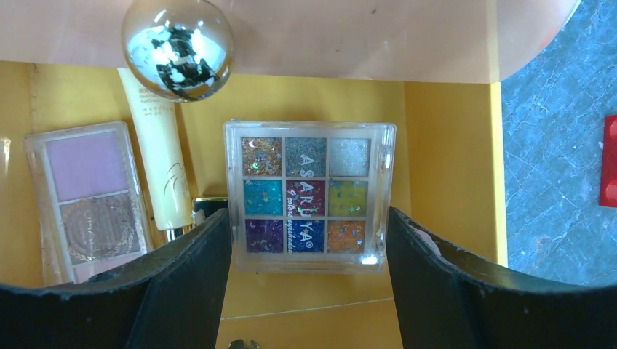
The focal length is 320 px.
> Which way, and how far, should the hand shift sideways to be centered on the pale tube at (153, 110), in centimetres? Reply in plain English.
Relative to the jaws, the side-to-side position of the pale tube at (153, 110) is 8 centimetres to the left.
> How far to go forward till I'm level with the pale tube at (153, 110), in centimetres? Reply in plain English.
The forward offset of the pale tube at (153, 110) from the gripper's fingertips along the tool axis is 4 centimetres.
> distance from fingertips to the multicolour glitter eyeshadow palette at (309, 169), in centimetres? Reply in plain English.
The multicolour glitter eyeshadow palette at (309, 169) lies roughly 3 centimetres from the fingertips.
